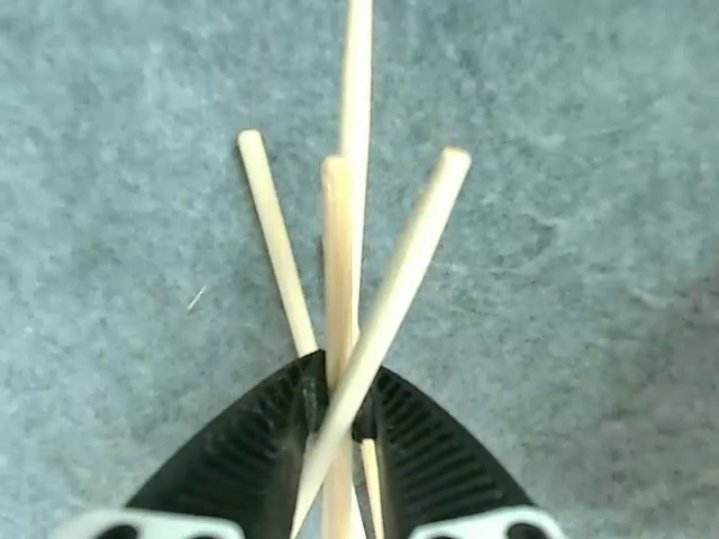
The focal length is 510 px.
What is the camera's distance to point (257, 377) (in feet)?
0.484

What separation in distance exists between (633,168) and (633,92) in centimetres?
1.9

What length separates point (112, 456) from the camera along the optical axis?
156 millimetres

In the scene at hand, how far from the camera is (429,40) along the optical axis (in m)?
0.117

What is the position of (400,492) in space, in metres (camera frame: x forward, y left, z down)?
(0.084, -0.005, 0.037)

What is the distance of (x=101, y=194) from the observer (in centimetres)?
12.8

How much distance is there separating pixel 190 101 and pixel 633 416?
5.98 inches

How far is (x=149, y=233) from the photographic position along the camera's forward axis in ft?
0.432

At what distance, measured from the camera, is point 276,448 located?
92mm

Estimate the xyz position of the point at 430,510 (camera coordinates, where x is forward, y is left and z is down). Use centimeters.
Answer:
(8.0, -0.9, 3.8)

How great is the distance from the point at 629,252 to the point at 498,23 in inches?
2.68

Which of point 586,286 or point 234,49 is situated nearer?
point 234,49

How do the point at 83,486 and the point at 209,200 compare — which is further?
the point at 83,486

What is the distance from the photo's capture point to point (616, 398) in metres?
0.151

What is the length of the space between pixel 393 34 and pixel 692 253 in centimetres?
9.7

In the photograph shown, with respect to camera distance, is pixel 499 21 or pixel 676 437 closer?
pixel 499 21

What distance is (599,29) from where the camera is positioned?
0.117 m
